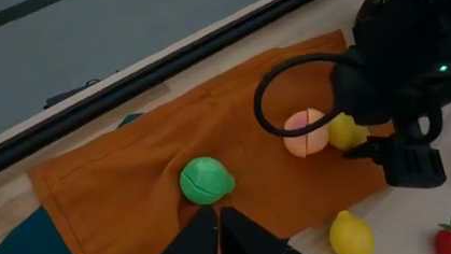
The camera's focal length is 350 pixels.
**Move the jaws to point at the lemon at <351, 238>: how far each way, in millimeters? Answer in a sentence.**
Aligning the claw with the lemon at <351, 238> in the end effector's frame takes 159 millimeters right and 138 millimeters down.

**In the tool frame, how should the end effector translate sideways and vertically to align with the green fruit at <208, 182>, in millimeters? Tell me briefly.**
Move the gripper 10 millimeters right and 81 millimeters down.

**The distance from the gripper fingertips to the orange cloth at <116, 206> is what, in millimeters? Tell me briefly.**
The orange cloth lies roughly 275 millimeters from the fingertips.

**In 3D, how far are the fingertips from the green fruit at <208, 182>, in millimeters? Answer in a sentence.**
Right now, the green fruit at <208, 182> is 244 millimeters from the gripper tips.

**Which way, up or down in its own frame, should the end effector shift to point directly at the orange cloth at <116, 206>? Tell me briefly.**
Move down.

